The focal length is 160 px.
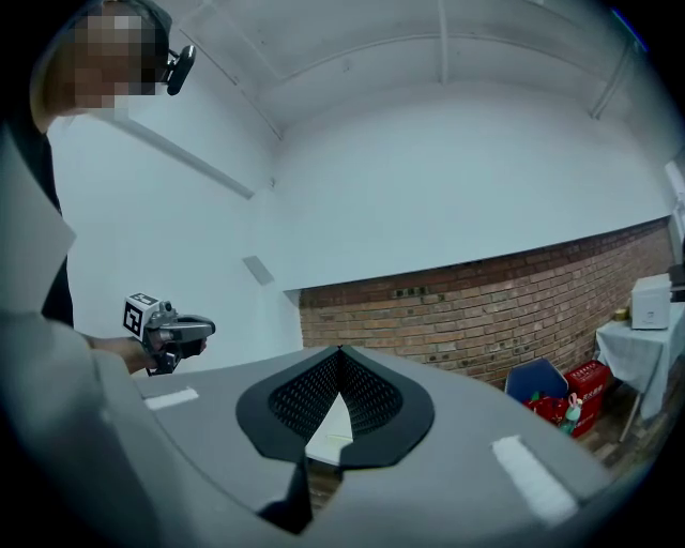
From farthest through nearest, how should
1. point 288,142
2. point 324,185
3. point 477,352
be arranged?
point 288,142 > point 324,185 > point 477,352

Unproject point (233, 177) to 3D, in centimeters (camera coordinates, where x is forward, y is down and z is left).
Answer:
(89.6, -64.1, 74.9)

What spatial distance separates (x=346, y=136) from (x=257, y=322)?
5.000ft

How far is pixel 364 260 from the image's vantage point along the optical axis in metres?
0.89

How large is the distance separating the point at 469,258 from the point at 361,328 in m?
0.74

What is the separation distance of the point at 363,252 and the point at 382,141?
819mm

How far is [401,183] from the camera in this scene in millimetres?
861

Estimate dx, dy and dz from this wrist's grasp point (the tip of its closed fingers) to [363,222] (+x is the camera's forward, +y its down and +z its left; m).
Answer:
(0.813, -0.336, -0.129)

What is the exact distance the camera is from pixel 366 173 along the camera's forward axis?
0.95 m

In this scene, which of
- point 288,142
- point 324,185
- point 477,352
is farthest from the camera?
point 288,142

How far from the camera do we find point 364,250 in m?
0.90

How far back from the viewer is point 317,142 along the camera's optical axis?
115.8 cm

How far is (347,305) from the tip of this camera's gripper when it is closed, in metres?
0.96

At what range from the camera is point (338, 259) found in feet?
3.10

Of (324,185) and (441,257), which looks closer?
(441,257)

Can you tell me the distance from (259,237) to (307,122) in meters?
1.32

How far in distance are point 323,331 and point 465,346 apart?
907mm

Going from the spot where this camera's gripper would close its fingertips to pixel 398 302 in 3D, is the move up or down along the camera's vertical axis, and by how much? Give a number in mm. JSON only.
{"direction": "down", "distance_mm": 142}

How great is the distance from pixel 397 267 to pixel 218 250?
102.7 cm

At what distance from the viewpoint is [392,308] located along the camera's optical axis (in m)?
0.94

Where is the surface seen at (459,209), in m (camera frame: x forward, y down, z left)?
(0.729, -0.329, -0.632)

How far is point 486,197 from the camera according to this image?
0.67m

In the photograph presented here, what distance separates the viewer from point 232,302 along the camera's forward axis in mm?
845

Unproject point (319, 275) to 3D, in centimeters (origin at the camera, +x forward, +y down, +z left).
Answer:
(98.0, 3.4, 14.2)

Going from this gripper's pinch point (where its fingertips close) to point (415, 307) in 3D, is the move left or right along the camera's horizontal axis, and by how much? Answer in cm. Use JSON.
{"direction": "right", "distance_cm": 44.1}

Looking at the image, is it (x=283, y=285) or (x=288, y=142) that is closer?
(x=283, y=285)
